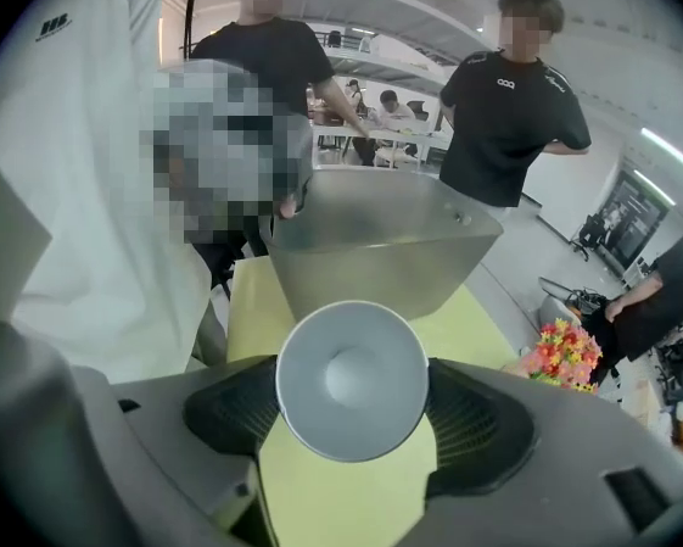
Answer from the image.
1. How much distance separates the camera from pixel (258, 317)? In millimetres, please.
The camera is 395 mm from pixel (258, 317).
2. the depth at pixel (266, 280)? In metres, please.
I'd estimate 0.465 m.
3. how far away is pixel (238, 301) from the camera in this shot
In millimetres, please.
Maybe 414 mm.
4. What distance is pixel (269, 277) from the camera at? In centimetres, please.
Estimated at 47.5 cm.
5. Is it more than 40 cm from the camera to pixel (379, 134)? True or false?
true
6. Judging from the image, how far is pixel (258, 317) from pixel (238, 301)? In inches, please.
It's about 2.9 in.
